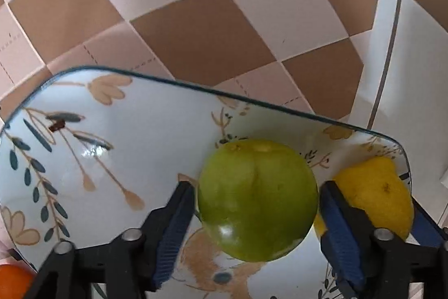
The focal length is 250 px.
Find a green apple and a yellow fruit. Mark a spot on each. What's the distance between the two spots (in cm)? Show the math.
Green apple: at (257, 189), depth ≈ 9.3 cm
Yellow fruit: at (370, 185), depth ≈ 11.7 cm
Gap across the image ≈ 6.0 cm
Depth gap = 11.7 - 9.3 = 2.4 cm
Distance = √(gap across the image² + depth gap²) = √(6.0² + 2.4²) = 6.5 cm
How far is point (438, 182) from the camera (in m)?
0.231
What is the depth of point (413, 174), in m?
0.205
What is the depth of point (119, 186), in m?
0.115
